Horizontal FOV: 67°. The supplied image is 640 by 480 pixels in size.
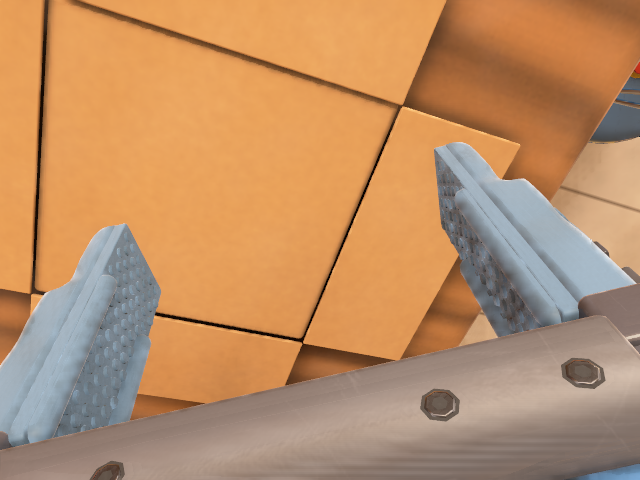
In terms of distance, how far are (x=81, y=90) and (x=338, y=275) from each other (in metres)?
0.14

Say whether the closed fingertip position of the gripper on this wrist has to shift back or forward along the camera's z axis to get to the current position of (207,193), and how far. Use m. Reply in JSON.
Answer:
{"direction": "forward", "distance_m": 0.066}

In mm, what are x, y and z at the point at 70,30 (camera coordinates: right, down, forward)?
(-93, -78, 179)

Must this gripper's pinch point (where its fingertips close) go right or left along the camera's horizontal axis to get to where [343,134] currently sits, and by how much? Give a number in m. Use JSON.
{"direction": "right", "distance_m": 0.020}

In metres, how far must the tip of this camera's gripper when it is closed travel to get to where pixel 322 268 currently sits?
0.10

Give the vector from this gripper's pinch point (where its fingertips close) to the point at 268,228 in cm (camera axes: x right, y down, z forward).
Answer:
(-1.5, 0.0, 7.9)

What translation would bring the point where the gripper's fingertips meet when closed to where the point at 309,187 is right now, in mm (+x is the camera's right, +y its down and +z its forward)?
(5, -19, 69)

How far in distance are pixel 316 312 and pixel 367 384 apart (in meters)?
0.20

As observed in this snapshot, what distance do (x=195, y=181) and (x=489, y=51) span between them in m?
0.14

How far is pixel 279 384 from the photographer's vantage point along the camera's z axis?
286 millimetres

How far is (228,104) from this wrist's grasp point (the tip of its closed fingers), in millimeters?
74

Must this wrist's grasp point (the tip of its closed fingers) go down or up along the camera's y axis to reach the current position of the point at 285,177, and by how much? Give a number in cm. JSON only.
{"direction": "up", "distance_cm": 2.3}

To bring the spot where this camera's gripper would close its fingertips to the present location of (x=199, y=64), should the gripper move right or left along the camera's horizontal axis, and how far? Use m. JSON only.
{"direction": "left", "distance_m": 0.038}

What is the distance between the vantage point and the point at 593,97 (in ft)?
0.73

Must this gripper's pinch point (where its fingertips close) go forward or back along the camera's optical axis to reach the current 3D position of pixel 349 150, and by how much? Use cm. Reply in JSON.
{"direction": "forward", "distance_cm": 6.1}

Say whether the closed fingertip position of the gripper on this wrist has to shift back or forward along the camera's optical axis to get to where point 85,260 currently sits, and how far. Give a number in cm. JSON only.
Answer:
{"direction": "back", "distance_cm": 2.1}

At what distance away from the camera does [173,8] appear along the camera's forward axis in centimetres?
17.7

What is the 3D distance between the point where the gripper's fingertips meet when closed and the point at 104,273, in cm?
5.6

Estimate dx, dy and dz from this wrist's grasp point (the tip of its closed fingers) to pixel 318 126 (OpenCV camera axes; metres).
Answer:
(0.009, -0.043, 0.054)

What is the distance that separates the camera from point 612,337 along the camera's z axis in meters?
0.06
